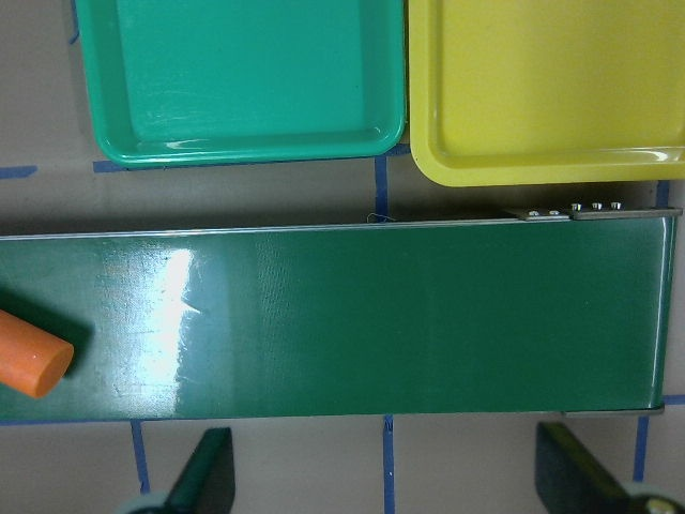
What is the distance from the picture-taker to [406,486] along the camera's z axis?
48.6 cm

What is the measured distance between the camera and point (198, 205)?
0.438 metres

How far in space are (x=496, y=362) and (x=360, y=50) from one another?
270mm

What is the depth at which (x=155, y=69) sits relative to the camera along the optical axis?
41.3 cm

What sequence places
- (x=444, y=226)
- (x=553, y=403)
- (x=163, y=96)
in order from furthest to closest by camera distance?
(x=163, y=96)
(x=553, y=403)
(x=444, y=226)

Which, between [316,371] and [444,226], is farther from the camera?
[316,371]

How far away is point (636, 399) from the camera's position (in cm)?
38.5

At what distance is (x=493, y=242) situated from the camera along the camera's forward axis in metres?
0.365

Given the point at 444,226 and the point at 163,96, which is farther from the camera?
the point at 163,96

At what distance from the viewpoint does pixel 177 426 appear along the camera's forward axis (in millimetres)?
483

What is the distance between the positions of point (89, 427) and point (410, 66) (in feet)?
1.466

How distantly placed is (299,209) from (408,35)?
164 mm

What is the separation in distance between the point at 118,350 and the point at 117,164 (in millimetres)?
151

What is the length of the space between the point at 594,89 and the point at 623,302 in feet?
0.567

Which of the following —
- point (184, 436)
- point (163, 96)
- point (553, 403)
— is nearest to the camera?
point (553, 403)

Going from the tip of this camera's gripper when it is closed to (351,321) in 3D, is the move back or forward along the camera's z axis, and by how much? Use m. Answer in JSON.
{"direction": "forward", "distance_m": 0.222}

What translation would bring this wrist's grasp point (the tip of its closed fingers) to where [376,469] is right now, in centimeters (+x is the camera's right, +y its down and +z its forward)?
(1.9, 14.8, 32.3)

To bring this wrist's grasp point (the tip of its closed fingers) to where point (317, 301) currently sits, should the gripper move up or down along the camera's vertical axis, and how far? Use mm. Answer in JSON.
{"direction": "up", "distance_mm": 24}

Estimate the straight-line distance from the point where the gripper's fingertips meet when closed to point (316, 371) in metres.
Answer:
0.236

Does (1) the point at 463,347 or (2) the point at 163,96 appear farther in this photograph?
(2) the point at 163,96

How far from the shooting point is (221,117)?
41.9cm

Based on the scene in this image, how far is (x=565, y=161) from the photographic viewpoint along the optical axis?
398 millimetres

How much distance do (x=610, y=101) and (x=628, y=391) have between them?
23.2 centimetres

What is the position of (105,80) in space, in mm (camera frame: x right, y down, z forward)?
(-193, -142, 401)

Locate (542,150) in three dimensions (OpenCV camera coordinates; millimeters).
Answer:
(164, -89, 414)

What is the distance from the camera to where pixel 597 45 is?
396 mm

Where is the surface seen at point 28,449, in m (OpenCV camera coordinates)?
(-0.317, 0.192, 0.495)
